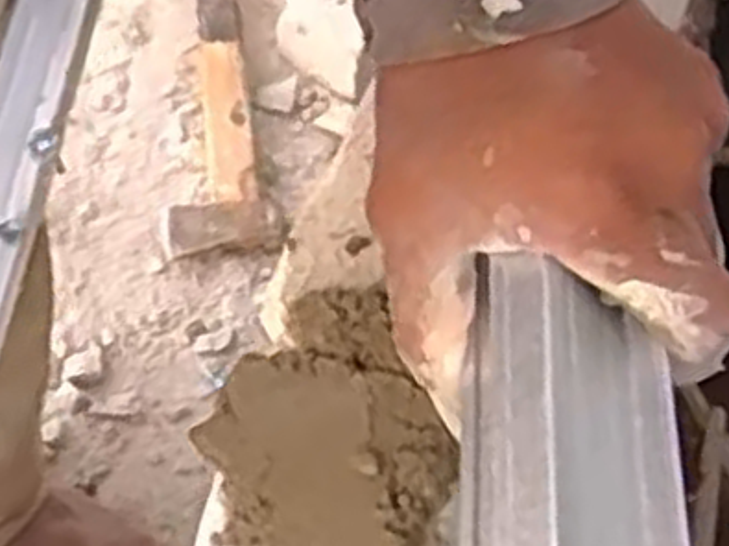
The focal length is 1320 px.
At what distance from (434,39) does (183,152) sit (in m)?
0.748

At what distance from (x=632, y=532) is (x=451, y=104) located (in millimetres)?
106

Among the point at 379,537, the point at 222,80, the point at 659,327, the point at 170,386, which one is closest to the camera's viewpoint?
the point at 659,327

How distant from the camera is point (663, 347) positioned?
0.303 metres

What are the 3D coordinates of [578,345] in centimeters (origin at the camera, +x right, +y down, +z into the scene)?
(4.9, 1.7, 29.9)

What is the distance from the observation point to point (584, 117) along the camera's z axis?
297 millimetres

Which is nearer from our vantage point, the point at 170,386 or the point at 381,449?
the point at 381,449

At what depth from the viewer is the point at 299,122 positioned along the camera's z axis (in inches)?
41.33

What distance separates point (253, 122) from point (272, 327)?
0.194 m

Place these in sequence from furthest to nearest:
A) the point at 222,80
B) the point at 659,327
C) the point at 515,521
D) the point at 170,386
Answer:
the point at 222,80
the point at 170,386
the point at 659,327
the point at 515,521

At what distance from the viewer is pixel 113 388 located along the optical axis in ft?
3.072

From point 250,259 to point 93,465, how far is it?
181 mm

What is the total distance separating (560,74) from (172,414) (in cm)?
66.5

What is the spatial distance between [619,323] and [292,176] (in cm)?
73.3

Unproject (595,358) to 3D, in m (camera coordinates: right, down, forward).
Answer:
(0.053, 0.020, 0.301)

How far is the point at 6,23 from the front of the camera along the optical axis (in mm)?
560

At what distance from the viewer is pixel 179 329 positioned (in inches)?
37.74

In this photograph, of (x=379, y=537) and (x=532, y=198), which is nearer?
(x=532, y=198)

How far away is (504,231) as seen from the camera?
0.304m

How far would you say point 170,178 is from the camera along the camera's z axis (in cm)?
103.1

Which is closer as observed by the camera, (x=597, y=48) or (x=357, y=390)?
(x=597, y=48)

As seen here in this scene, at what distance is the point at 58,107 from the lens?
21.19 inches

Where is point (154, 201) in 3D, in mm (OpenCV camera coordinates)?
(-160, -55, 1020)
